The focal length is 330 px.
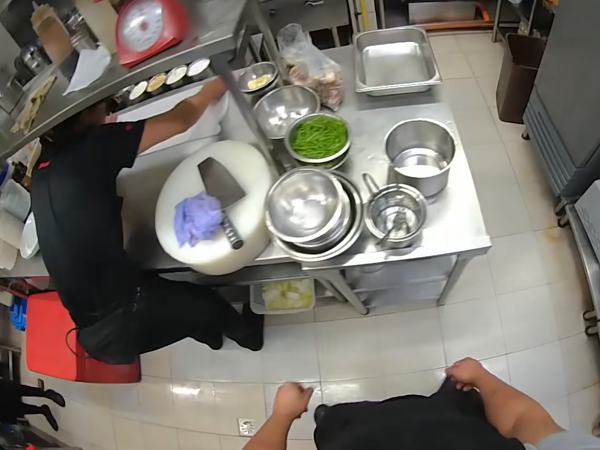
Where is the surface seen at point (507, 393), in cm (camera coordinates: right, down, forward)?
(35.5, 31.2, 45.3)

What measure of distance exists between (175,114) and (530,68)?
4.946ft

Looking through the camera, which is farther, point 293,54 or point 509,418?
point 293,54

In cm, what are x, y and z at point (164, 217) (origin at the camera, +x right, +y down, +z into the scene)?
(-36.8, -1.9, 84.0)

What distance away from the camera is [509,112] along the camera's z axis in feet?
4.98

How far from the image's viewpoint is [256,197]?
0.79m

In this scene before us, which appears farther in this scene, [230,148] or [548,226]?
[548,226]

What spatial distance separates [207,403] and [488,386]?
4.966ft

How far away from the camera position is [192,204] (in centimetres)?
79.5

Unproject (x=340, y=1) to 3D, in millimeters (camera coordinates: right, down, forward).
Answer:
(184, -1381, 1702)

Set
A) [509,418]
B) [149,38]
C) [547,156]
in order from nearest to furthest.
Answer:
[509,418]
[149,38]
[547,156]

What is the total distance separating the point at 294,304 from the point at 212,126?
2.617 feet

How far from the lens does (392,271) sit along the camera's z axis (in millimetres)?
1169

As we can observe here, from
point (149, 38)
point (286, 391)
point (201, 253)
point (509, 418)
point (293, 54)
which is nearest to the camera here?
point (509, 418)

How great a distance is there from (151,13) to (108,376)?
180.9 centimetres

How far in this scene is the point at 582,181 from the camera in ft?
3.29

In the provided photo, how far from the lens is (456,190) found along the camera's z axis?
2.520ft

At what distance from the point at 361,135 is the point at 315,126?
5.58 inches

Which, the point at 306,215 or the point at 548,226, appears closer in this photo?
the point at 306,215

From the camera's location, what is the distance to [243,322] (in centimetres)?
155.0

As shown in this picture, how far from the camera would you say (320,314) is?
5.044 ft

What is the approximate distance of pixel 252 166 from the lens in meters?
0.83

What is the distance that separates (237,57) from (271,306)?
1112mm
